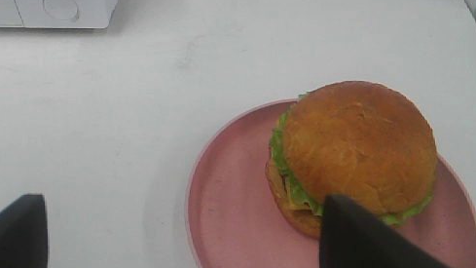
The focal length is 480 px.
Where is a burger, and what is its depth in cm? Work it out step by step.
Pixel: (355, 154)
Opposite edges: (267, 168), (436, 146)
Apparent span = sqrt((436 - 267)^2 + (168 - 146)^2) = 170 px
Real span ≈ 11.4 cm
Depth = focal length * real span / apparent span = 480 * 11.4 / 170 = 32.2 cm
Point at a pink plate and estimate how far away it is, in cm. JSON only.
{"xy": [234, 218], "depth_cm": 37.6}
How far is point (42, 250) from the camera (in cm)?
11.3
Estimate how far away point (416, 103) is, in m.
0.46
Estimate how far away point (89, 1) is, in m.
0.50
